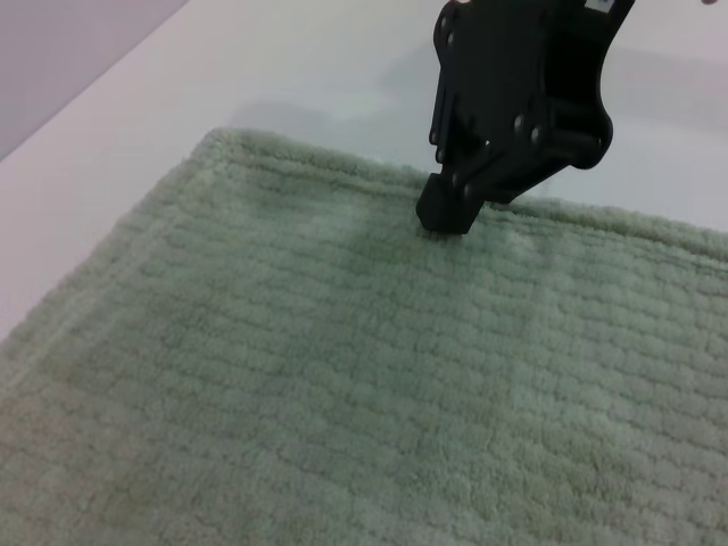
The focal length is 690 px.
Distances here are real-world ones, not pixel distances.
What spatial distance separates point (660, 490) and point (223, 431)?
13.1cm

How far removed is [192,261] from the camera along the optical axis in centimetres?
27.1

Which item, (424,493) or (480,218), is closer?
(424,493)

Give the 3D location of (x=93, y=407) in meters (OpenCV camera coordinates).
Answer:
(-0.086, 0.043, 0.229)

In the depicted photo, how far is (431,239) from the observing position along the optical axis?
27.1 centimetres

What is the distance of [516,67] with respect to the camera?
20.1cm

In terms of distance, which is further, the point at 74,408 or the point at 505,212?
the point at 505,212

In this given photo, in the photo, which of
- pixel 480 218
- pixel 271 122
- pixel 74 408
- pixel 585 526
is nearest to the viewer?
pixel 585 526

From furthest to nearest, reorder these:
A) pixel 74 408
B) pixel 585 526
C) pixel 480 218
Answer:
pixel 480 218 → pixel 74 408 → pixel 585 526

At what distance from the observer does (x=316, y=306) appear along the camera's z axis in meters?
0.252

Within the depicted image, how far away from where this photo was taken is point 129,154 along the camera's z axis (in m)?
0.331

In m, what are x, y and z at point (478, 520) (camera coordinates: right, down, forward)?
(0.034, 0.069, 0.196)

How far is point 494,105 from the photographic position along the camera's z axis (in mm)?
212

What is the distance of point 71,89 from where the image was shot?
366mm

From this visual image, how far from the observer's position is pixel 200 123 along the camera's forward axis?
1.132 ft

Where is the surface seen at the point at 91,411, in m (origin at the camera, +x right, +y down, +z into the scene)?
(-0.086, 0.044, 0.228)

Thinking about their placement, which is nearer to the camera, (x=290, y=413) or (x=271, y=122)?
(x=290, y=413)

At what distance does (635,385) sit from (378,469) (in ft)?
0.286

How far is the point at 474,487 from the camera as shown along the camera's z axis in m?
0.203

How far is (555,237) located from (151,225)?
162 millimetres

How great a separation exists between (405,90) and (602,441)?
0.210 metres

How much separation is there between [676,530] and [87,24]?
1.150 ft

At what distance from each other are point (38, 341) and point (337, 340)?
10.7 centimetres
